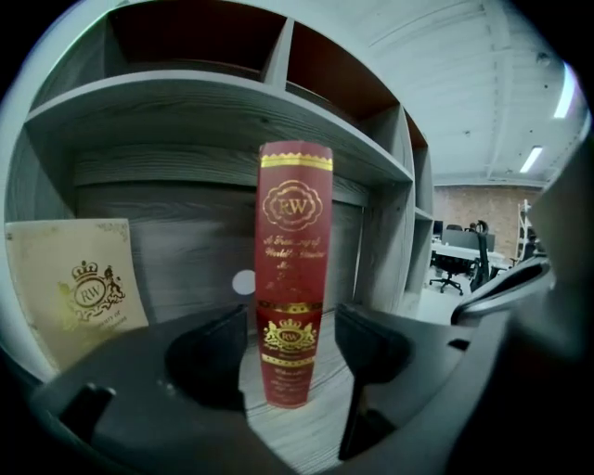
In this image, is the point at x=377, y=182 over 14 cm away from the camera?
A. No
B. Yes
B. Yes
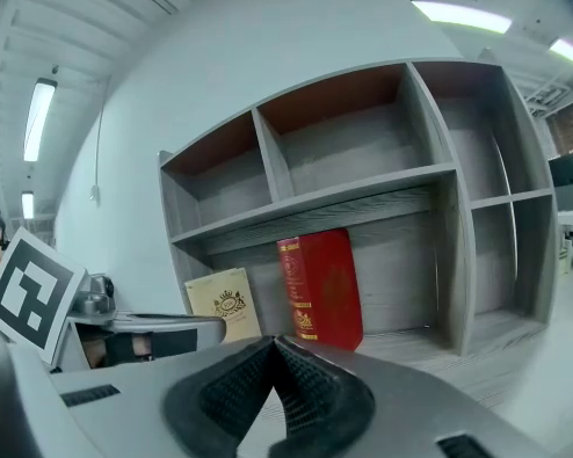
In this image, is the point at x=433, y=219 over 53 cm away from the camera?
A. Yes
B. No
B. No
